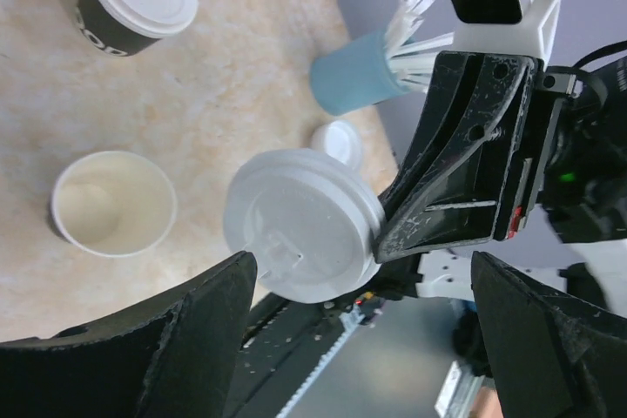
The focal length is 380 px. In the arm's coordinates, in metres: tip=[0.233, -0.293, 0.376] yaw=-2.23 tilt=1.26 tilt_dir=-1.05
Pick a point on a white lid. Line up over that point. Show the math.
White lid: pixel (305, 215)
Where the gripper would land: (90, 275)
Gap right in the image ≈ 0.002 m
Gap up in the image ≈ 0.022 m
Image right, in the arm's axes = (cos(yaw), sin(yaw)) = (cos(-2.23), sin(-2.23)) = (-0.612, -0.790)
Image up, in the arm's axes = (-sin(yaw), cos(yaw)) = (0.790, -0.612)
Move = gap right · image right + gap up · image up = 0.002 · (-0.612, -0.790) + 0.022 · (0.790, -0.612) = (0.016, -0.015) m
New position = tip + move = (0.233, -0.293) + (0.016, -0.015) = (0.249, -0.308) m
Length of the move = √(0.016² + (-0.015)²) = 0.022 m
Lined up already (within 0.02 m)? 0.022 ≥ 0.02, so no
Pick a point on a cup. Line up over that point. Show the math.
Cup: pixel (112, 199)
Where the gripper would land: (90, 275)
Gap right in the image ≈ 0.009 m
Gap up in the image ≈ 0.080 m
Image right, in the arm's axes = (cos(yaw), sin(yaw)) = (cos(-2.23), sin(-2.23)) = (-0.612, -0.790)
Image up, in the arm's axes = (-sin(yaw), cos(yaw)) = (0.790, -0.612)
Move = gap right · image right + gap up · image up = 0.009 · (-0.612, -0.790) + 0.080 · (0.790, -0.612) = (0.058, -0.056) m
New position = tip + move = (0.233, -0.293) + (0.058, -0.056) = (0.291, -0.349) m
Length of the move = √(0.058² + (-0.056)²) = 0.081 m
Lined up already (within 0.02 m)? 0.081 ≥ 0.02, so no
